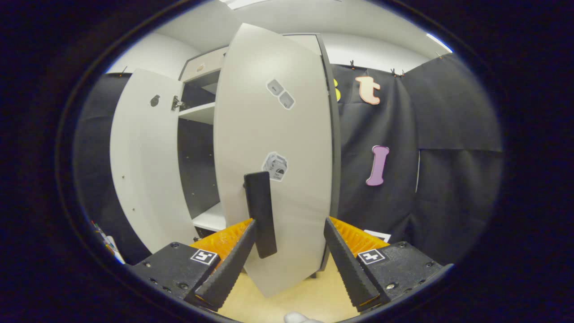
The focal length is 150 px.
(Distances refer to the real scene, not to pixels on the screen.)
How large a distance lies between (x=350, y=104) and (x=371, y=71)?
1.596 feet

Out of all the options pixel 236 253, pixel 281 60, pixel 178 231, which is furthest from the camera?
pixel 178 231

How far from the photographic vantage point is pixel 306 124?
0.965 ft

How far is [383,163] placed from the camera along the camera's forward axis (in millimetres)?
848

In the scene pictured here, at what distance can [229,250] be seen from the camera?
84mm

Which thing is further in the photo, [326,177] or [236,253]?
[326,177]

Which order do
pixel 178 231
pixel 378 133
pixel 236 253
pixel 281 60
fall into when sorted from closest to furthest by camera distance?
pixel 236 253
pixel 281 60
pixel 178 231
pixel 378 133

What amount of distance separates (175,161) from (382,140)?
1156 mm

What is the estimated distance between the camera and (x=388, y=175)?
0.845 meters

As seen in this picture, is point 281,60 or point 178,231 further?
point 178,231

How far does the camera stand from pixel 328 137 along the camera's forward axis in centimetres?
32.3

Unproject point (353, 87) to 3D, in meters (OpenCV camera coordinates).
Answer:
(0.496, -0.666, 0.857)

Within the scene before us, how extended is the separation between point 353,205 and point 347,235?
0.937 meters

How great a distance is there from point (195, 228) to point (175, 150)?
0.338 m

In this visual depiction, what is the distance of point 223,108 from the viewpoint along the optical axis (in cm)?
20.5

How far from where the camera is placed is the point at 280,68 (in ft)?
0.815

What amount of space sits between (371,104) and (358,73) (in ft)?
1.144

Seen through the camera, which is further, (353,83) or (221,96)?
(353,83)

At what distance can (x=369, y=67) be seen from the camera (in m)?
0.803

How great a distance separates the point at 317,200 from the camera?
328 mm

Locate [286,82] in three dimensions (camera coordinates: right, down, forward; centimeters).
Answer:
(-0.3, -20.0, 26.0)

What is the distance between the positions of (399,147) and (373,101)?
1.400 feet

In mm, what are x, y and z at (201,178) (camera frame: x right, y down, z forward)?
(-368, 68, 528)
